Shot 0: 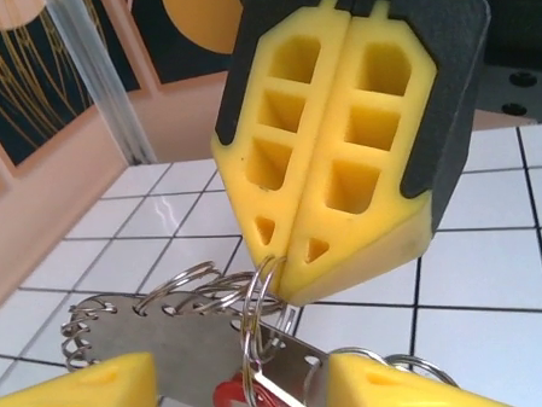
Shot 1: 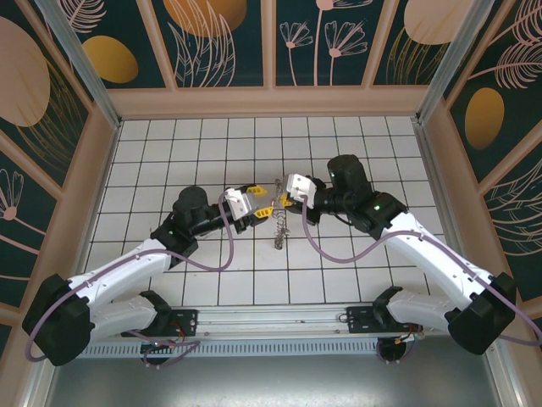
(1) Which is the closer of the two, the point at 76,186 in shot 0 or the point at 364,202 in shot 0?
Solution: That would be the point at 364,202 in shot 0.
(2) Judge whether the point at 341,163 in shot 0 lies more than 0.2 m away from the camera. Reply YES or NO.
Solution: NO
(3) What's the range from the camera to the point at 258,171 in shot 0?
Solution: Somewhere near 0.113 m.
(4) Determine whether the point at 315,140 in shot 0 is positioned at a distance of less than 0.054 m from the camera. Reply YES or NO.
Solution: NO
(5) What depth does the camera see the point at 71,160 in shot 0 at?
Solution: It's roughly 0.762 m from the lens.
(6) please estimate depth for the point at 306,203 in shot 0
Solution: It's about 0.104 m away.
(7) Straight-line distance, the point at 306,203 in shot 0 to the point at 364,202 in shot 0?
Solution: My estimate is 0.016 m.
